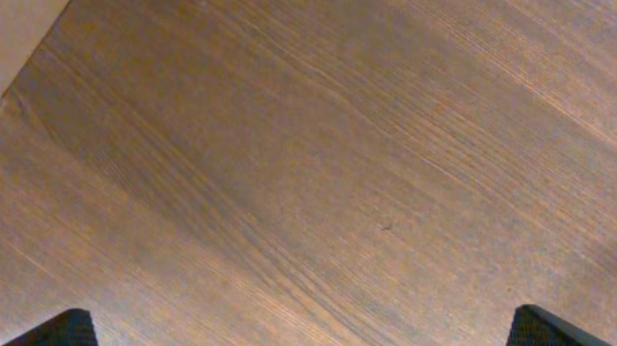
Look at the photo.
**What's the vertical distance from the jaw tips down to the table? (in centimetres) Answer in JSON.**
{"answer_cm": 29.1}

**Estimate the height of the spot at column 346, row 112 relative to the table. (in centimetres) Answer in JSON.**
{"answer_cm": 0.0}

